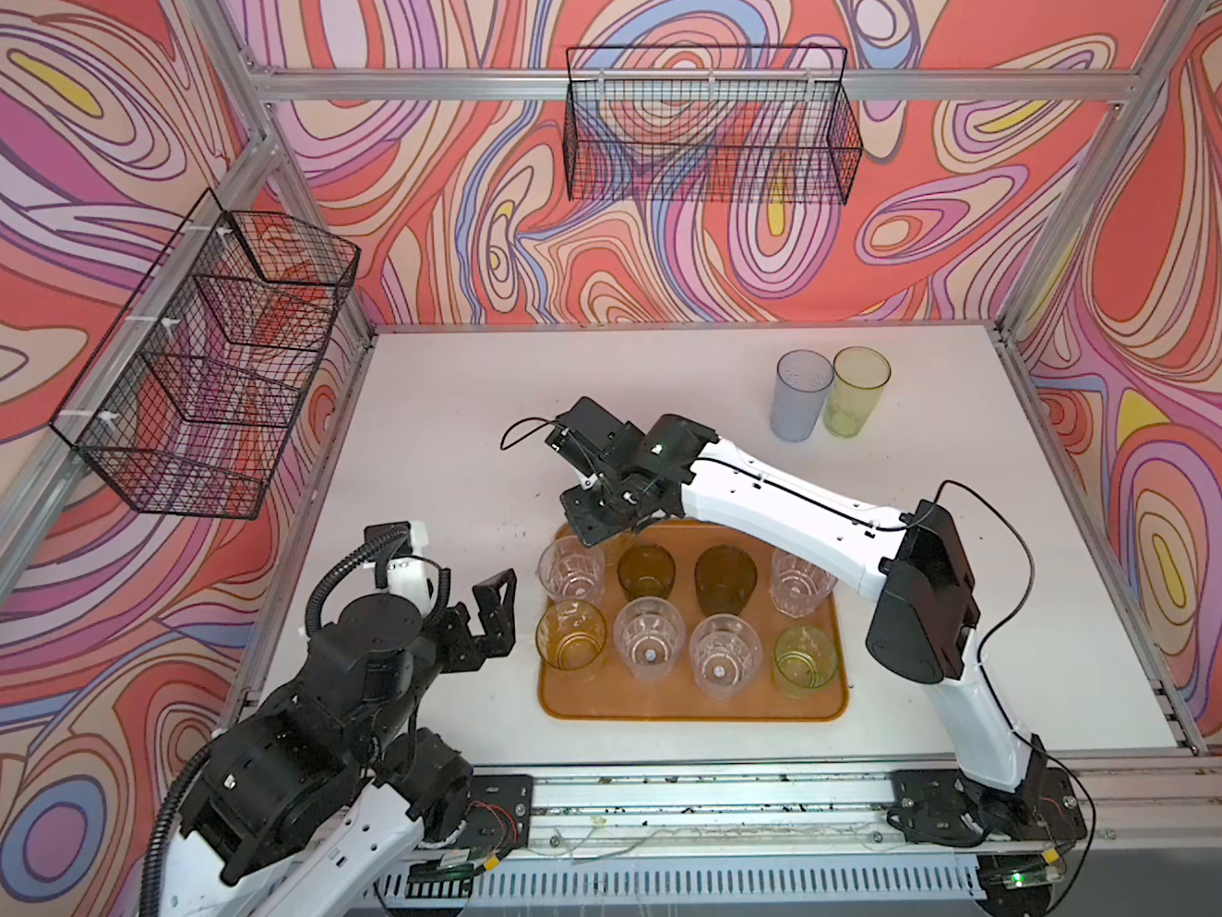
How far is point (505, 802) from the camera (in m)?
0.750
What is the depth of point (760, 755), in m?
0.804
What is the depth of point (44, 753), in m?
0.614
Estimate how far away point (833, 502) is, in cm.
54.3
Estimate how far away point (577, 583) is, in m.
0.917
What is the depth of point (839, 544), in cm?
52.3
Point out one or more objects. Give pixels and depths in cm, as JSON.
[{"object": "yellow short plastic glass", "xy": [570, 634], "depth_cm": 87.0}, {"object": "clear faceted glass front", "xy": [649, 632], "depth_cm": 87.0}, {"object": "brown short glass front", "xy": [643, 569], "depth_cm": 85.8}, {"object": "brown tall glass", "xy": [724, 575], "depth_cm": 85.6}, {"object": "green tall glass", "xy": [860, 373], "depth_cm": 98.3}]
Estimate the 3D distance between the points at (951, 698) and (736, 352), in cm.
75.5
